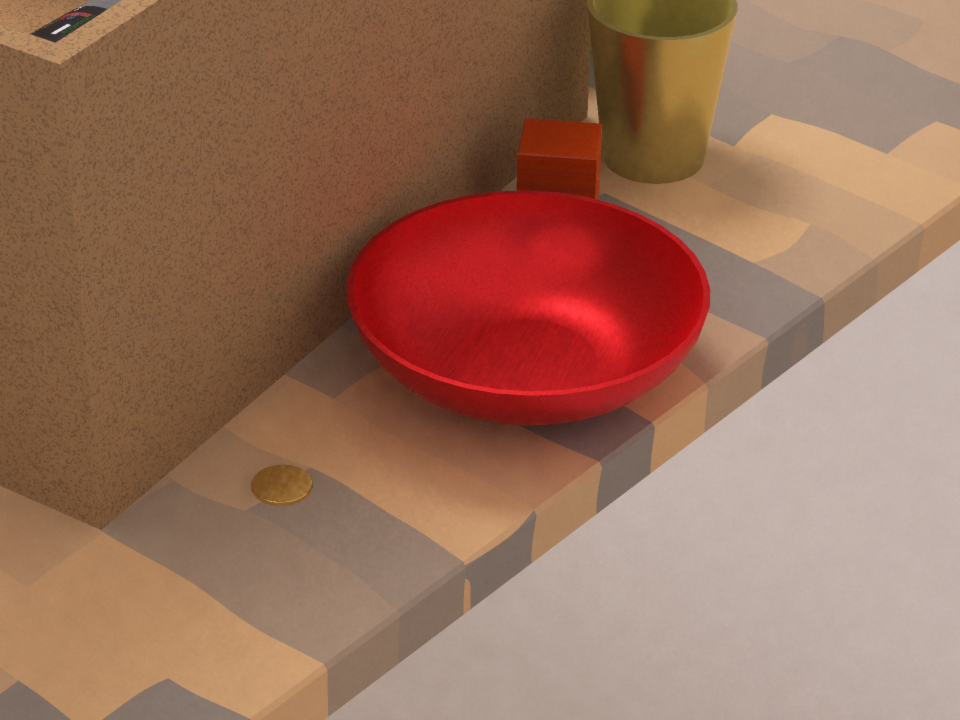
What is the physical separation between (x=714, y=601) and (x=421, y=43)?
1222 millimetres

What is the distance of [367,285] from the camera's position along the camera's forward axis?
121.5 centimetres

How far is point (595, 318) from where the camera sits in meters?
1.24

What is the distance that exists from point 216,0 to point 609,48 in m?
0.29

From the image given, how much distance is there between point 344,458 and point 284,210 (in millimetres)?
110

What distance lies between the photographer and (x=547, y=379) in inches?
47.49

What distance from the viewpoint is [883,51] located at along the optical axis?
1460 millimetres

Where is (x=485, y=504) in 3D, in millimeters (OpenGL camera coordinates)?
(2, -61, -1140)

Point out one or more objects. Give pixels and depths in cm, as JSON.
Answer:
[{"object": "cup", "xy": [658, 82], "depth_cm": 130.5}]

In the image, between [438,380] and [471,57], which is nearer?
[438,380]

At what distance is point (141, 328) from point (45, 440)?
0.06 metres

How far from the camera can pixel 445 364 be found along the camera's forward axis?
1.21 meters

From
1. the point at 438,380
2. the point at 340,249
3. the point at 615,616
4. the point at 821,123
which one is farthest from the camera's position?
the point at 615,616

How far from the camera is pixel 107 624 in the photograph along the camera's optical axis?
1076 millimetres

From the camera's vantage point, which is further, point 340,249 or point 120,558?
point 340,249

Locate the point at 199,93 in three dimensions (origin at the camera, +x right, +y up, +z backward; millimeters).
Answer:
(-112, 106, -1081)

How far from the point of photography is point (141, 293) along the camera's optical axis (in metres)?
1.09

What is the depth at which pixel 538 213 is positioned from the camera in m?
1.26
